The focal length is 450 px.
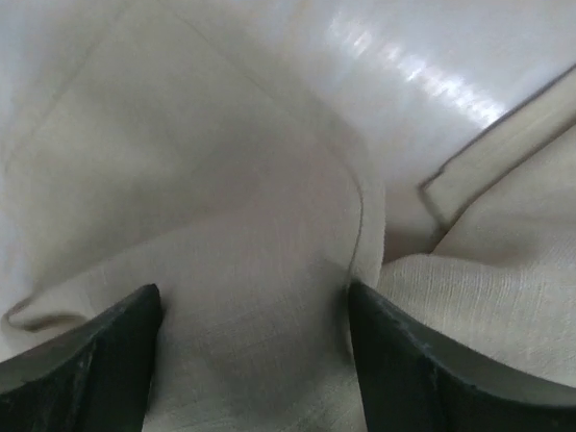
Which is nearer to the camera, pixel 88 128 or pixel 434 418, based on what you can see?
pixel 434 418

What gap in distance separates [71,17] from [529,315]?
0.20 metres

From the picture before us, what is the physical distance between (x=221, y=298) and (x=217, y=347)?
16 millimetres

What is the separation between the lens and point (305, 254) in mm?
151

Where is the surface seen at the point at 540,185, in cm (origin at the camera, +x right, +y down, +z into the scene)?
(9.2, -1.1, 16.8)

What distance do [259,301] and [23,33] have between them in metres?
0.14

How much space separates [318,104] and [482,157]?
2.56 inches

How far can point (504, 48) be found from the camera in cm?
16.1

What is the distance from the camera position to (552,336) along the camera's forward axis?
162 millimetres

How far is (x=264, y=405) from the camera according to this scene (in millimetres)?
137

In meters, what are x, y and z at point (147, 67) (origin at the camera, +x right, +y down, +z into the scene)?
(-0.053, -0.056, 0.169)

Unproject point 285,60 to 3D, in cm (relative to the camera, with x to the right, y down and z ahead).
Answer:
(-0.1, -5.7, 16.6)

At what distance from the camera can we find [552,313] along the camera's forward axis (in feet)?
0.53

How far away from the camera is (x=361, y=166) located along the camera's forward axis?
16.9 centimetres

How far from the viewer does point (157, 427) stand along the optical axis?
13.2 centimetres

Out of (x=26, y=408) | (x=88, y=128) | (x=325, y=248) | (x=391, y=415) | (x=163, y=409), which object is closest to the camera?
(x=26, y=408)

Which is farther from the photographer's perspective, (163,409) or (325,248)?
(325,248)

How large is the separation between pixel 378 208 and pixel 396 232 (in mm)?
21

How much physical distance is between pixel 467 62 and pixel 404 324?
104mm

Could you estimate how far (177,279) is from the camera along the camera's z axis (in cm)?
15.4

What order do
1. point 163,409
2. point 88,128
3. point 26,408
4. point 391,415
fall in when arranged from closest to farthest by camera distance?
point 26,408 < point 391,415 < point 163,409 < point 88,128

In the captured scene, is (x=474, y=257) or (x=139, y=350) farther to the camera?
(x=474, y=257)

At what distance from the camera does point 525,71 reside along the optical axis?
0.536ft
